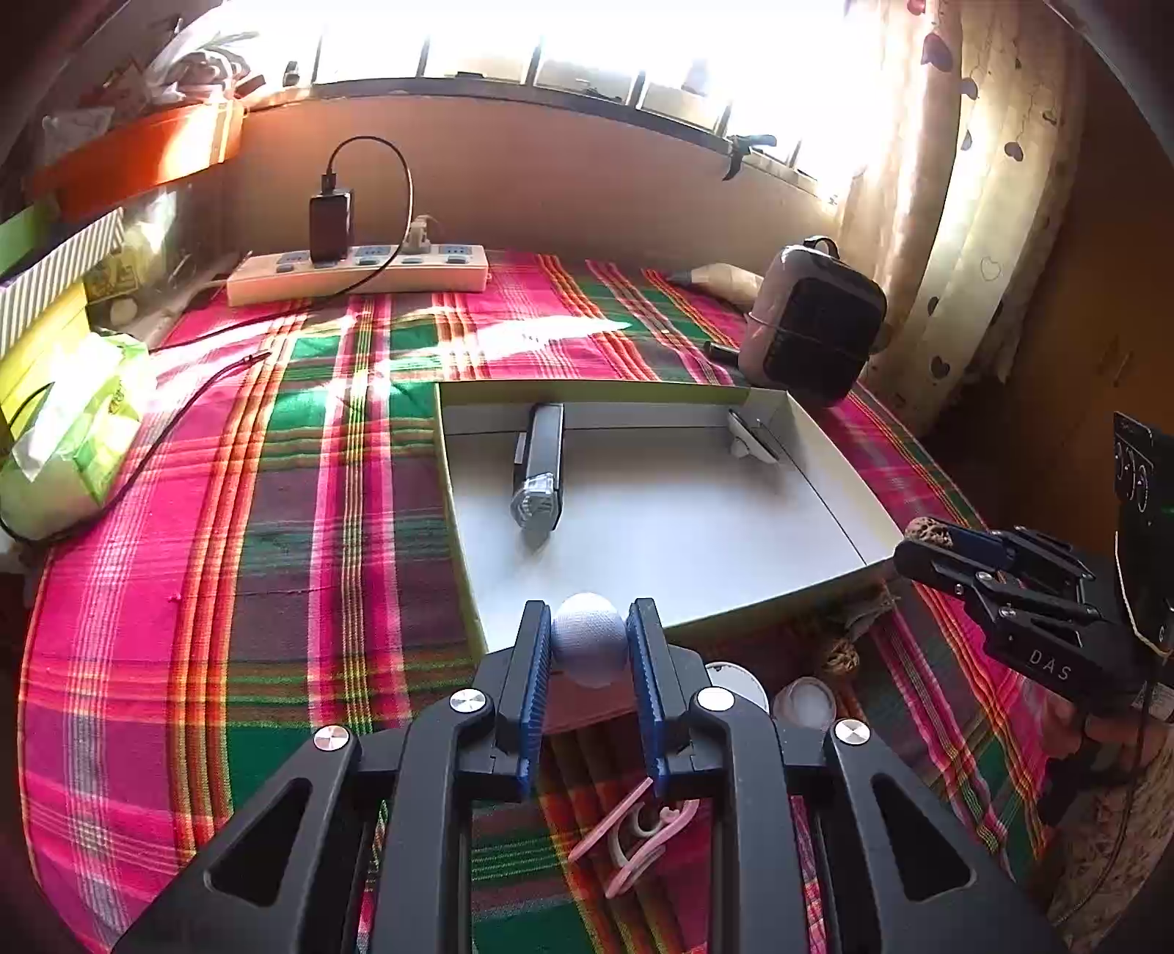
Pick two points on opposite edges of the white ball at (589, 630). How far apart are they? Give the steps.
True size ≈ 2.4 cm
Edges: (589, 593), (589, 685)
Size in pixels = 685 - 593 = 92 px
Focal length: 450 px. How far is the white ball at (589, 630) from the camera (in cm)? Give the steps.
Depth = focal length * true size / size in pixels = 450 * 2.4 / 92 = 11.7 cm
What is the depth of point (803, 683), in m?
0.163
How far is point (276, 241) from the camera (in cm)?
40.2
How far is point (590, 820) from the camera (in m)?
0.127
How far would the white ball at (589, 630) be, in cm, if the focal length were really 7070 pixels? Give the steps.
Depth = focal length * true size / size in pixels = 7070 * 2.4 / 92 = 184.4 cm
